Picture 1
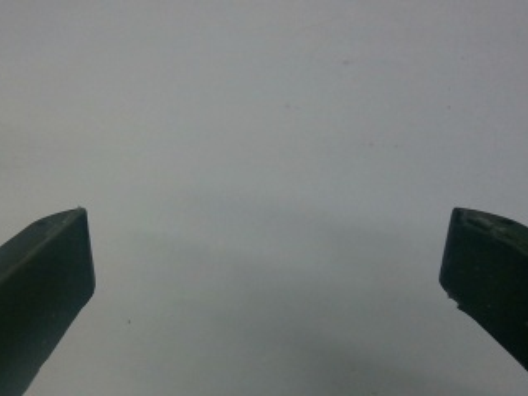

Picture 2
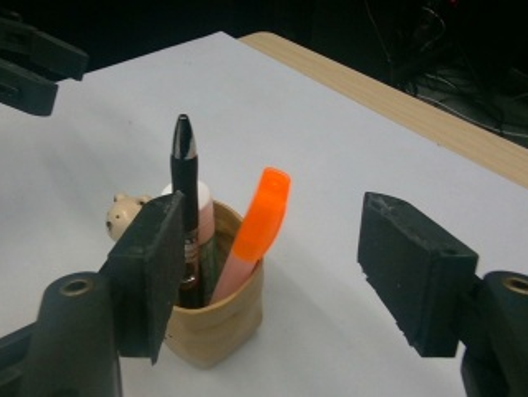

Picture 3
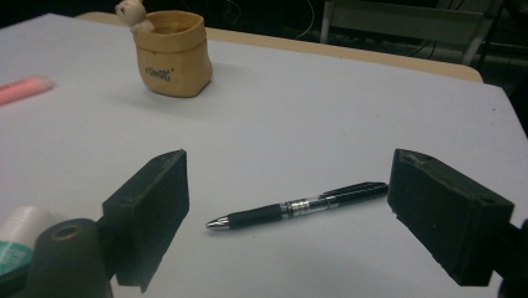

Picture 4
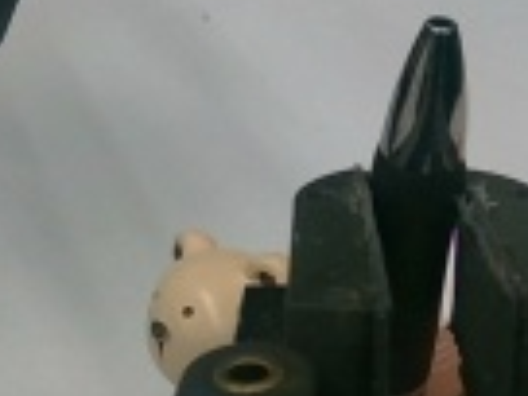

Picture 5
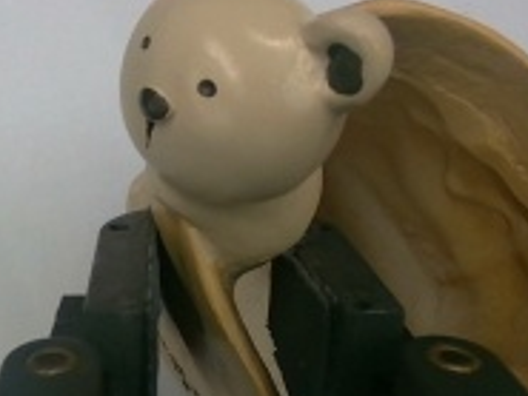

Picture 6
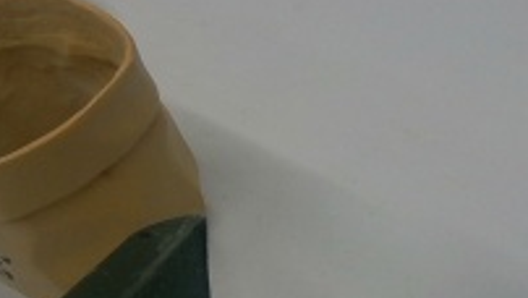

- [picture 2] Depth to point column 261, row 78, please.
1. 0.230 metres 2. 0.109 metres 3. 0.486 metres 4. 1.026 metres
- 3
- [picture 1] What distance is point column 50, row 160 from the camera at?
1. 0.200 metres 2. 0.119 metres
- 1
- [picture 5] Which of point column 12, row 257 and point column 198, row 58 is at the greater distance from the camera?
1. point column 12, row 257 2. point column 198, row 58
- 1
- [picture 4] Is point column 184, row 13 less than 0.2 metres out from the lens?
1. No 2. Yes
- 1
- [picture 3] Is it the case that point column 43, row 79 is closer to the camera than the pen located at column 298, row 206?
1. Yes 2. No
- 2
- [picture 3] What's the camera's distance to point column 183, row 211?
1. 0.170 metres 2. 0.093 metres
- 2
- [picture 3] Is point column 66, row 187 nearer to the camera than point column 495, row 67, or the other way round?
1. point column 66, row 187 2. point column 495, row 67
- 1
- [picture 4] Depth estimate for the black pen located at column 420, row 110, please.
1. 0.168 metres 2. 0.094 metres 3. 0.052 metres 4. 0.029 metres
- 2
